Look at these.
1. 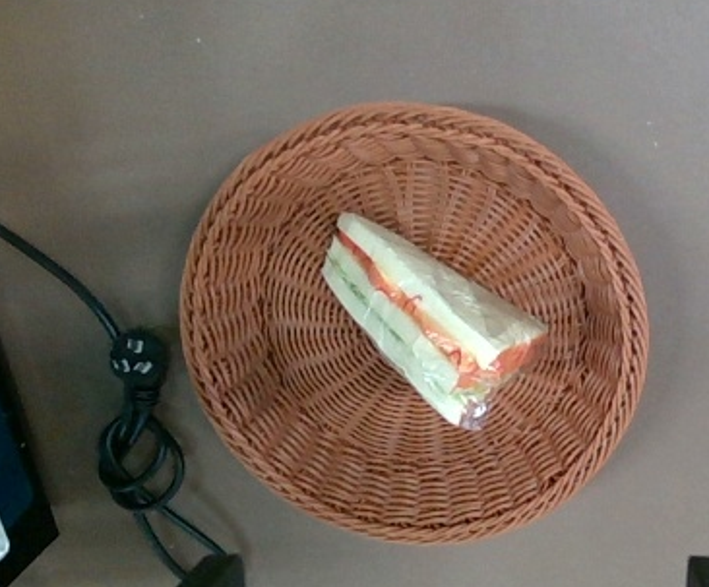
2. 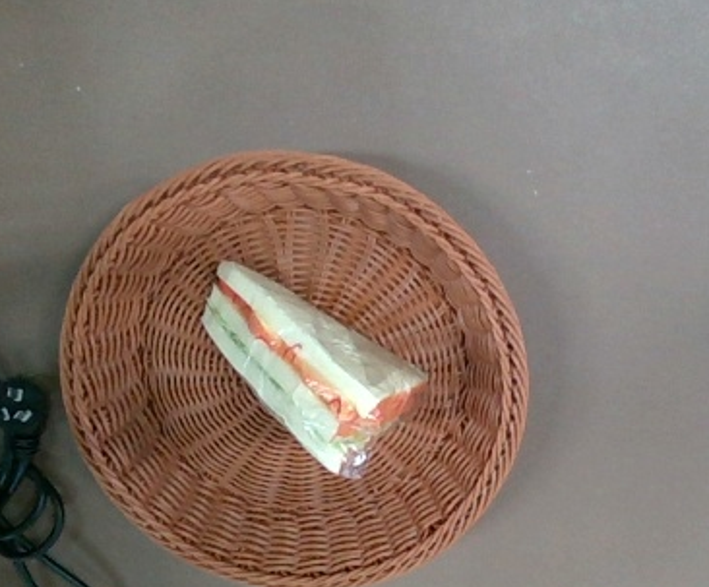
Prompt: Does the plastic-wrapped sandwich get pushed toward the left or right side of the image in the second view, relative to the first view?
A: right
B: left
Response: B: left

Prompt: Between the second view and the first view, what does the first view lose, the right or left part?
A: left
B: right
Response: B: right

